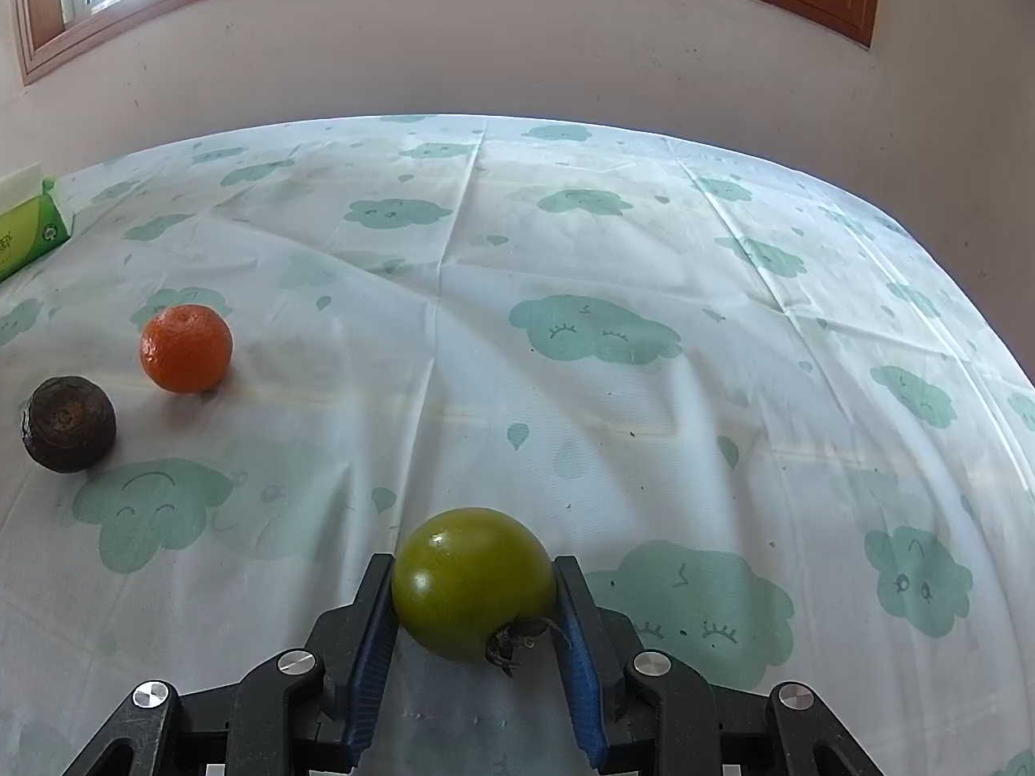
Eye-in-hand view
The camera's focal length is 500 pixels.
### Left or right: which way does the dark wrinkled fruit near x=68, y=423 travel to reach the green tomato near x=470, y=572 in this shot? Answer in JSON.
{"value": "right"}

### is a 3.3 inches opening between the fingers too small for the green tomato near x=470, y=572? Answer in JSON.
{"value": false}

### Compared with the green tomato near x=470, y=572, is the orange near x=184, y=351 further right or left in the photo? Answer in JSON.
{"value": "left"}

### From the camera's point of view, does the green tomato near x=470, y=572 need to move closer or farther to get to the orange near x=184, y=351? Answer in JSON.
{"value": "farther"}

